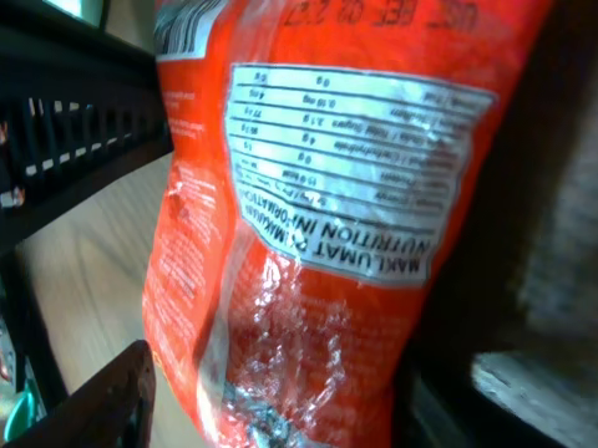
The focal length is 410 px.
the point at (24, 264) behind the point at (553, 196) (depth): 33.3 cm
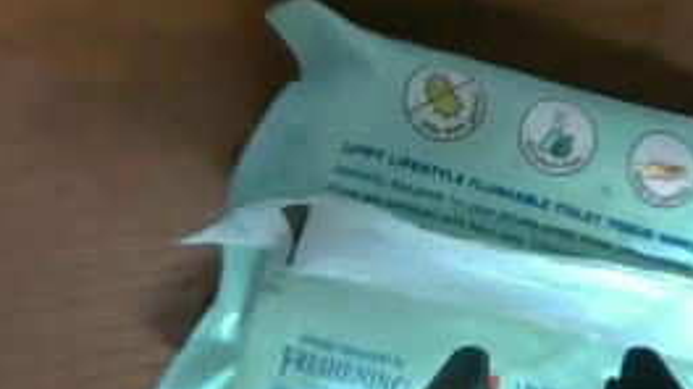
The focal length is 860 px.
the point at (227, 24) behind the point at (295, 180) (depth): 2.4 cm
